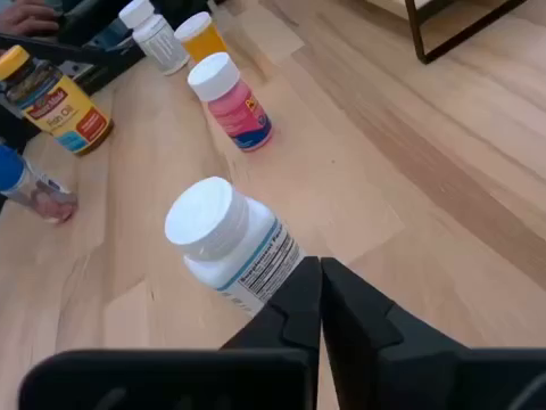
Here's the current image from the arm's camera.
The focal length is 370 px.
Would the fingers be to the right of the white-capped bottle seen at (236,243) in this picture? (Y/N)
Y
In comparison to the white-capped bottle seen at (236,243), how is the blue-lidded bottle seen at (8,174) placed relative to the camera: farther or closer?
Farther
Which sideways direction, as seen in the image, moves the gripper toward the blue-lidded bottle seen at (8,174)?
Left
To place the white-capped bottle seen at (236,243) at the blue-lidded bottle seen at (8,174), would a person move it down or up in the picture?
Up
